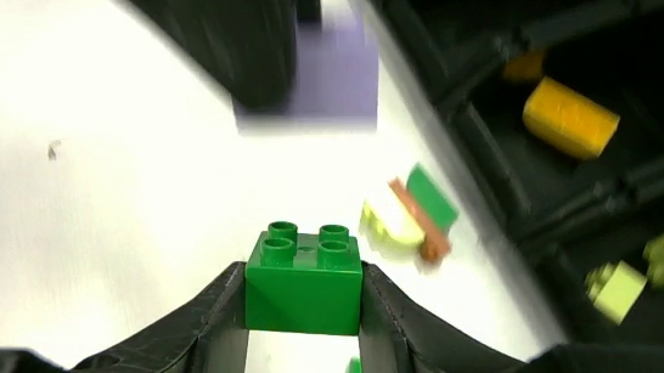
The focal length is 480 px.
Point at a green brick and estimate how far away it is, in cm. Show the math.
Position in the image: (429, 196)
Edges: (410, 174), (452, 224)
Size in the image = sqrt((452 - 410)^2 + (224 - 174)^2) = 65 px
True size ≈ 4.6 cm
Distance = focal length * true size / size in the image = 480 * 4.6 / 65 = 34.0 cm
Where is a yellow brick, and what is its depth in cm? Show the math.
Position in the image: (558, 116)
Edges: (529, 99), (608, 143)
Size in the image = sqrt((608 - 529)^2 + (143 - 99)^2) = 90 px
True size ≈ 6.5 cm
Distance = focal length * true size / size in the image = 480 * 6.5 / 90 = 34.7 cm
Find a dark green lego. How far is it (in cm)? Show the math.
Position in the image: (304, 277)
Edges: (245, 275), (361, 281)
Size in the image = sqrt((361 - 245)^2 + (281 - 275)^2) = 116 px
True size ≈ 3.1 cm
Distance = focal length * true size / size in the image = 480 * 3.1 / 116 = 12.8 cm
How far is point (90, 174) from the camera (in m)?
0.39
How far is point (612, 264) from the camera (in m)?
0.34
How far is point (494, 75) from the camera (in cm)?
33.9
